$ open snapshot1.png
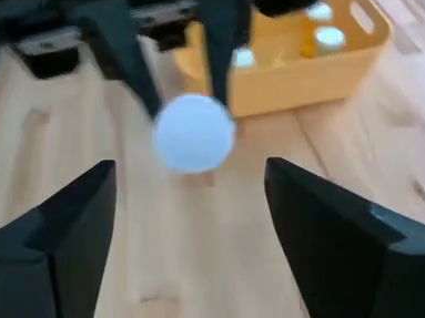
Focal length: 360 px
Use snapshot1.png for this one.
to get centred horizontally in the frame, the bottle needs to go left.
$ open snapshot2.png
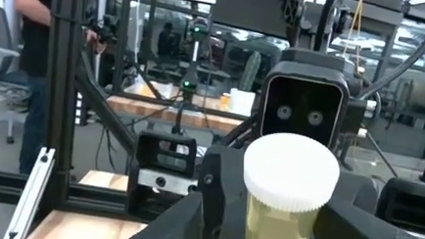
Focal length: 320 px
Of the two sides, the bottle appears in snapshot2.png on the right.
